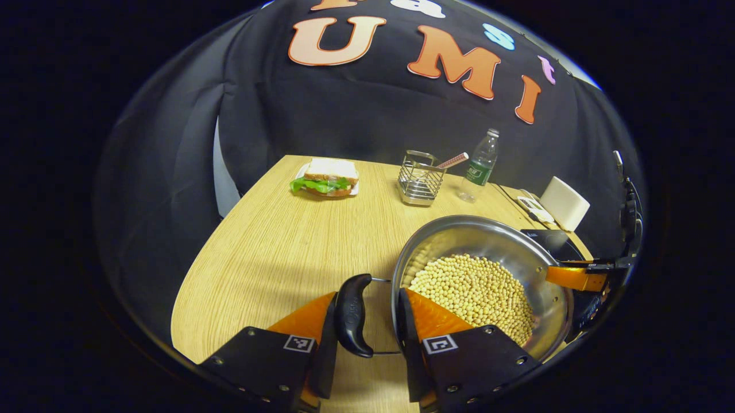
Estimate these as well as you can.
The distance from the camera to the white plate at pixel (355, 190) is 36.6 centimeters.
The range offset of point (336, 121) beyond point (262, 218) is 31.0 centimeters.
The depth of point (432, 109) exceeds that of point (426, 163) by 13.6 centimeters.
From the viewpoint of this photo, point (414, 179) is 37.5 centimeters away.
